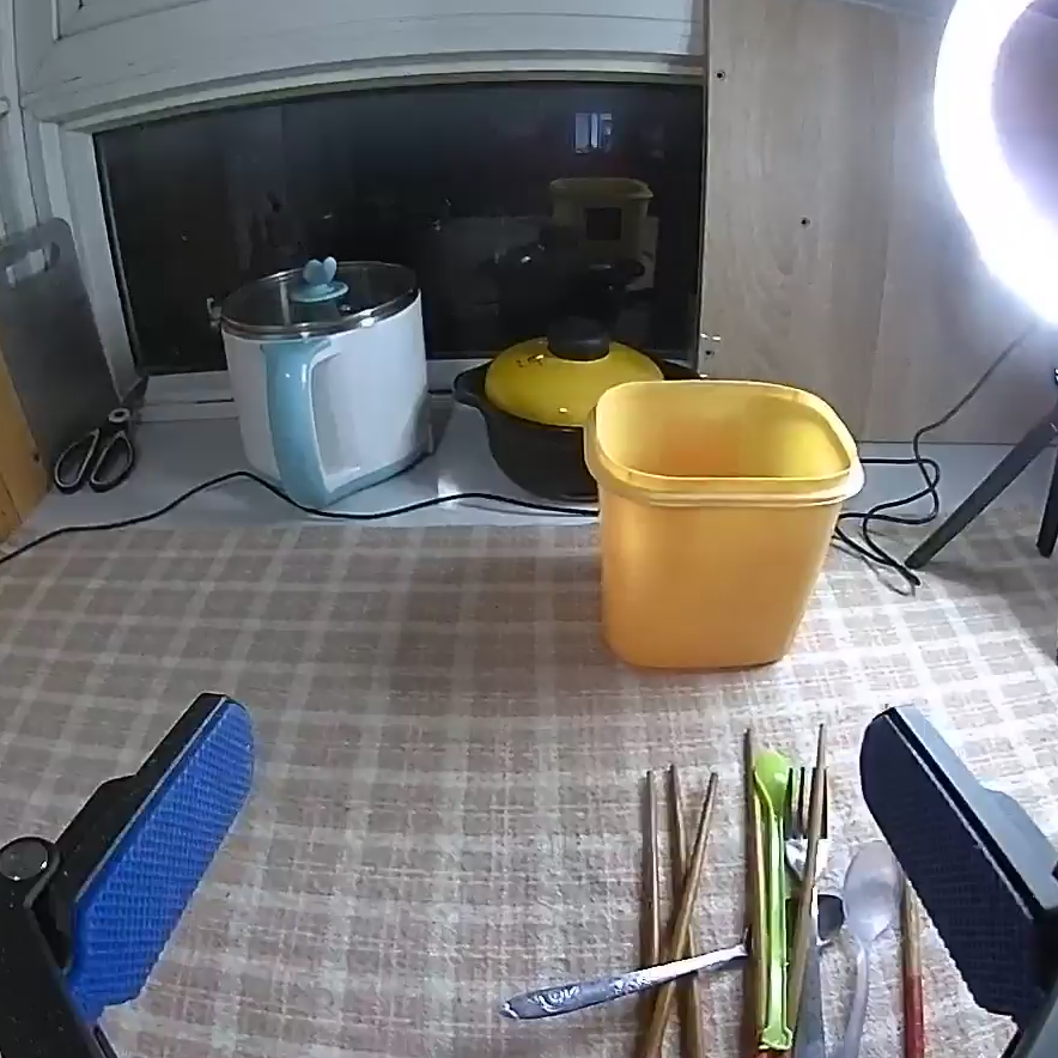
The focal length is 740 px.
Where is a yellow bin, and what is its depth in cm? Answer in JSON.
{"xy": [716, 533], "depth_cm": 35.7}
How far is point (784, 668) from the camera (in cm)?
42.7
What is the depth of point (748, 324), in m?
0.613
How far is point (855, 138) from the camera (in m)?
0.535
